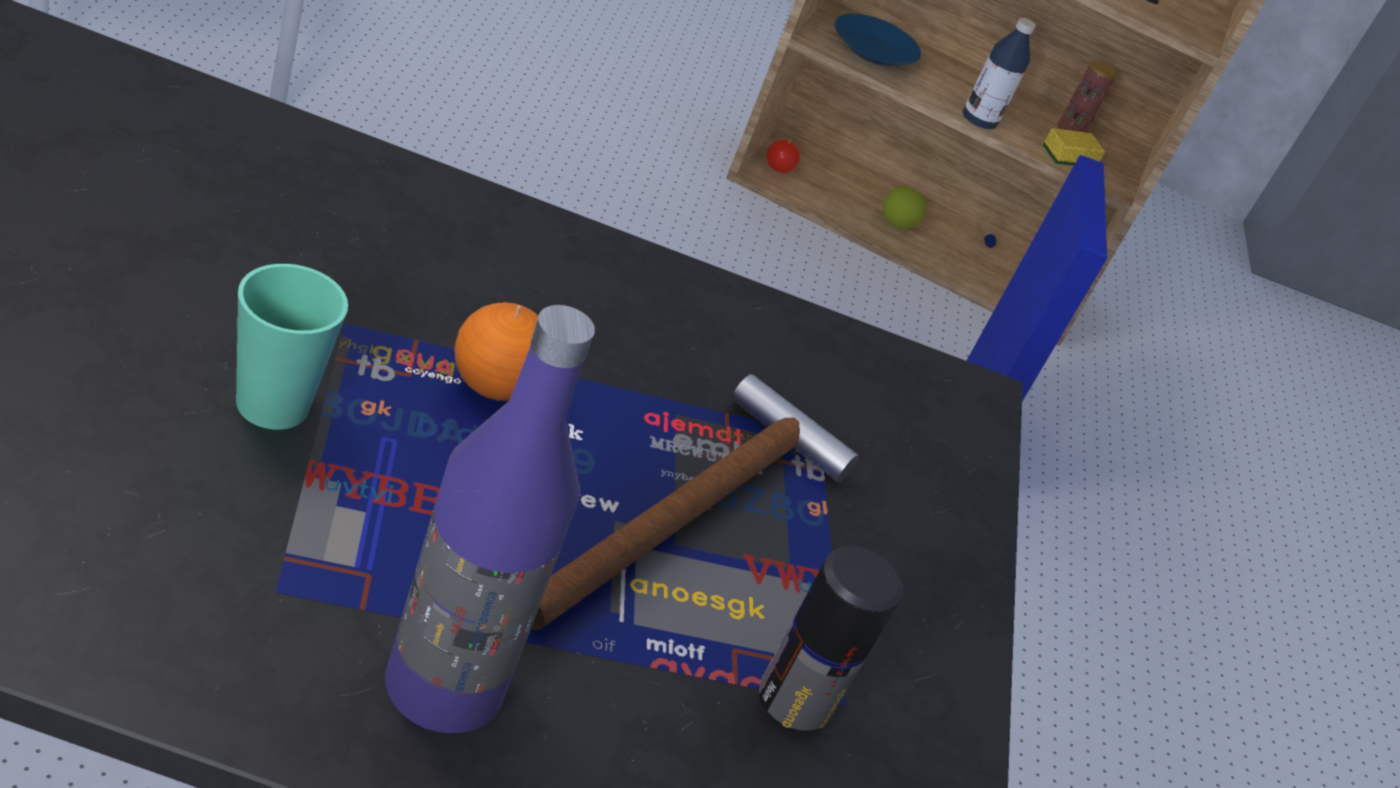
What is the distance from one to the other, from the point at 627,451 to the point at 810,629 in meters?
0.27

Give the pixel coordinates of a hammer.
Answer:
(700, 494)

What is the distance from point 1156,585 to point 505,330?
5.314 feet

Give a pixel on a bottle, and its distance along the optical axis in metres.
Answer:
(492, 542), 0.882 metres

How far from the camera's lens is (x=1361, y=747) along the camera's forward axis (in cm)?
238.6

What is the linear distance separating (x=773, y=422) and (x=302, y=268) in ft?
1.28

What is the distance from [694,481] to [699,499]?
1.8cm

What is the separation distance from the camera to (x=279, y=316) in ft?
3.72

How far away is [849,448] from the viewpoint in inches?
50.31

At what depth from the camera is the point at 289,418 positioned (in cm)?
113.0

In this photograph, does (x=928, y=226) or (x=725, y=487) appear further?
(x=928, y=226)

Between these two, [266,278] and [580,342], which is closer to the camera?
[580,342]

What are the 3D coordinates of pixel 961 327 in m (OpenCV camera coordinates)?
(0.467, -0.119, 2.887)

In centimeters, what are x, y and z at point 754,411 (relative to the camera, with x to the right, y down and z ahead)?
(4.4, 1.4, 129.5)

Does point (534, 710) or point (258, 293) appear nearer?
point (534, 710)

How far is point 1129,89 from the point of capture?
2.88 m

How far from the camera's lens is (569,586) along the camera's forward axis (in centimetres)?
107.7

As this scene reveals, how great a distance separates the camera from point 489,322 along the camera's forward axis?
3.902 ft

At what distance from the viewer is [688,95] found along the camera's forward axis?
10.495 feet
